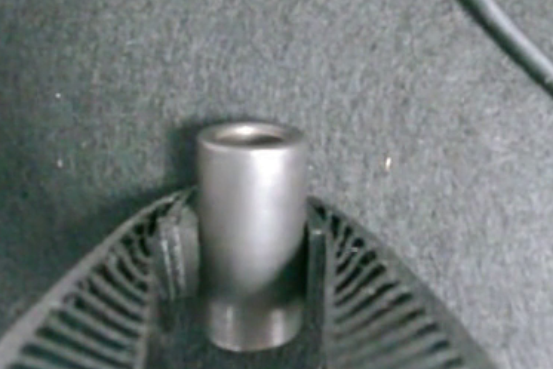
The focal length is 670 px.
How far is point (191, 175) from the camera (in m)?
0.14
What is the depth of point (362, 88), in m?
0.13
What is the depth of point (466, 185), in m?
0.12
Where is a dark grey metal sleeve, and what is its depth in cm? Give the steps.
Pixel: (252, 163)
Edge pixels: (252, 123), (252, 350)
Span in pixels = 350 − 123 = 227 px
True span ≈ 3.9 cm
Distance from the camera = focal length × true span ÷ span in pixels = 670 × 3.9 ÷ 227 = 11.5 cm
